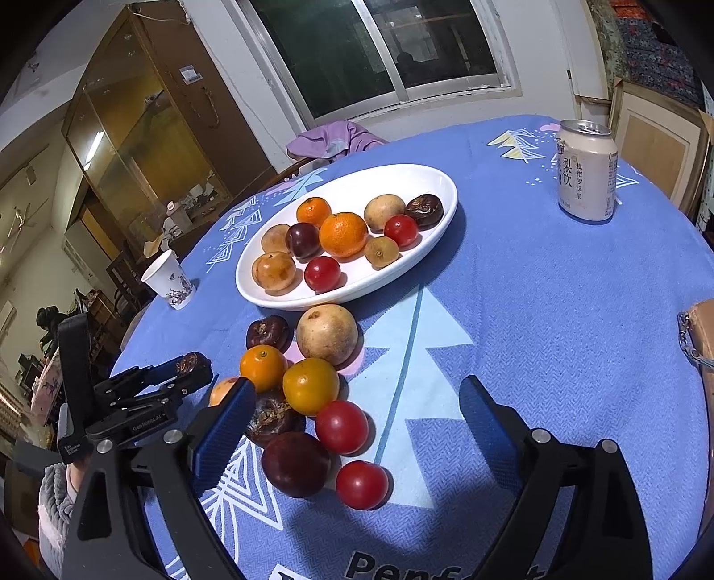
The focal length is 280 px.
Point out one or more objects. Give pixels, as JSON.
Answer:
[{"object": "brown bag", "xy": [700, 329]}, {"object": "drink can", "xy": [584, 169]}, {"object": "grey sleeve", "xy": [53, 490]}]

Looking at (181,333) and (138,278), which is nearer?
(181,333)

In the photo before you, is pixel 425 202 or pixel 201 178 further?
pixel 201 178

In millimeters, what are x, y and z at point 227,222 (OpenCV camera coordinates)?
(-328, -205, 608)

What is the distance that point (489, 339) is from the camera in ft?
0.539

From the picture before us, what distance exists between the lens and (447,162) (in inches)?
14.22

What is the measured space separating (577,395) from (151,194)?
214.5 centimetres

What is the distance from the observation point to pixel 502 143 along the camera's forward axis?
13.35 inches

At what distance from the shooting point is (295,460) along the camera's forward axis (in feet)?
0.411

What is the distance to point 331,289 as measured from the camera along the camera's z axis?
23.8 centimetres

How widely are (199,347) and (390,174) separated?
328 mm

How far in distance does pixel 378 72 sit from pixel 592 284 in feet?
4.787

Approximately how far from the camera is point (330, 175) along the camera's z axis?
49.2 centimetres

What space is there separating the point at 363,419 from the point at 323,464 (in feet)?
0.114

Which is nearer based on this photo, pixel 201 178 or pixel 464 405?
pixel 464 405

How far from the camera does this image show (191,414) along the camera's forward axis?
0.221 metres

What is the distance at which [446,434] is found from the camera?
13.5 cm

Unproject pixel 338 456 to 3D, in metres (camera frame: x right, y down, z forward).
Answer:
(-0.013, 0.093, 0.150)
